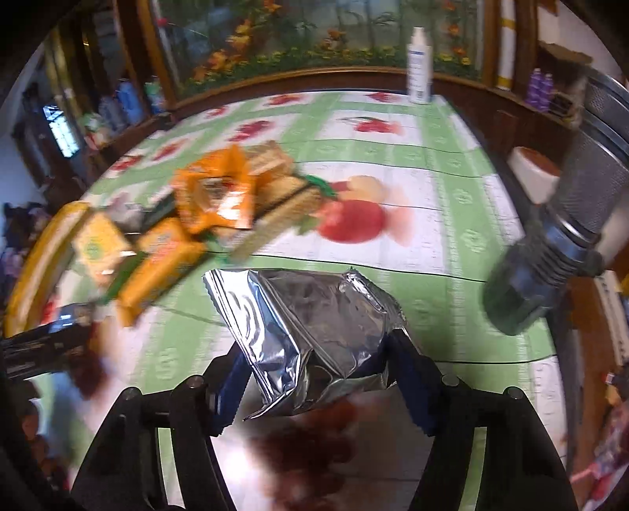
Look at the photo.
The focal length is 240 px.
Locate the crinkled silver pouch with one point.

(315, 315)

